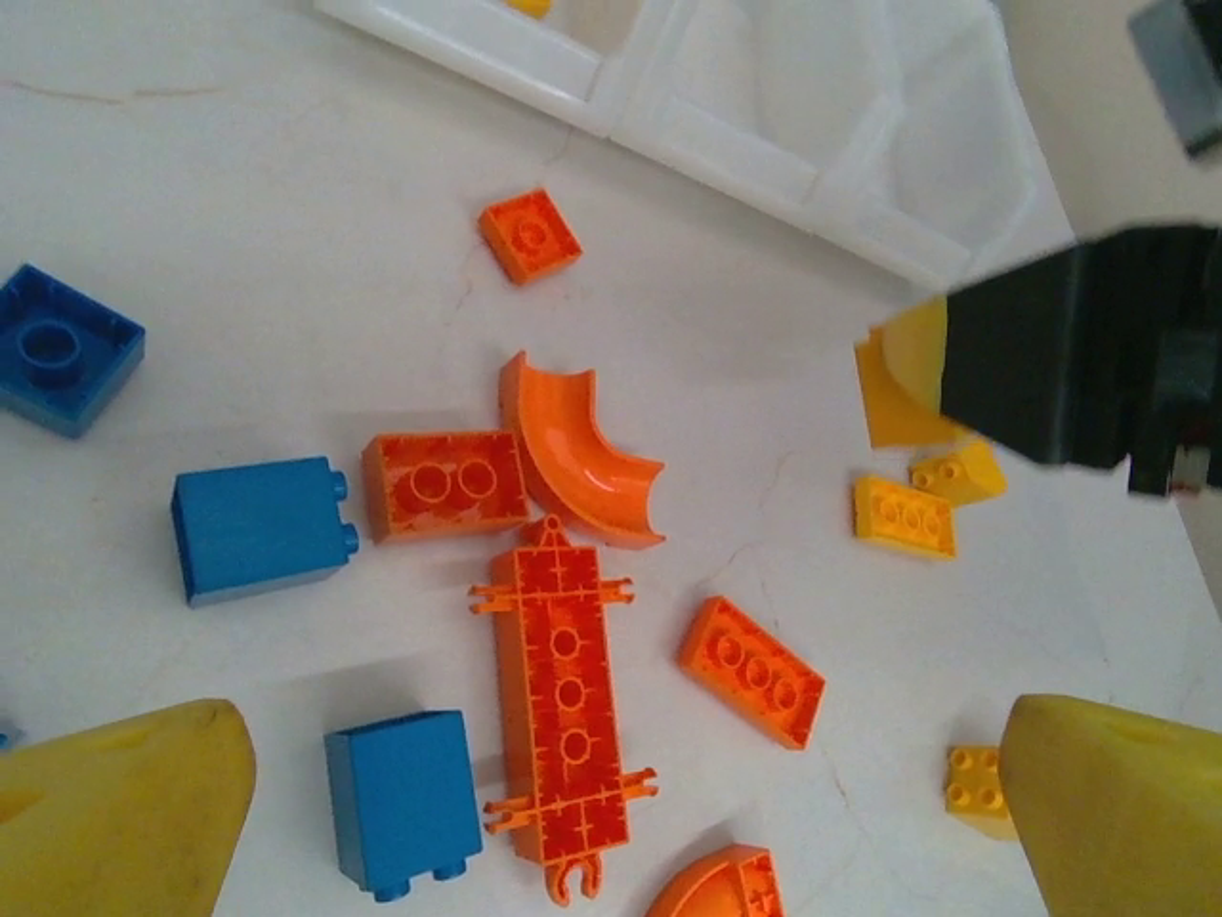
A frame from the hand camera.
**Question:** Point to a long red-orange plate, then give the depth in cm. Write "skip" for anything that's not in the picture.
**Answer:** [564, 707], 24cm

**Question:** Give the pixel coordinates of a curved arch. Write "skip" for anything that's not in the picture.
**Answer:** [583, 449]

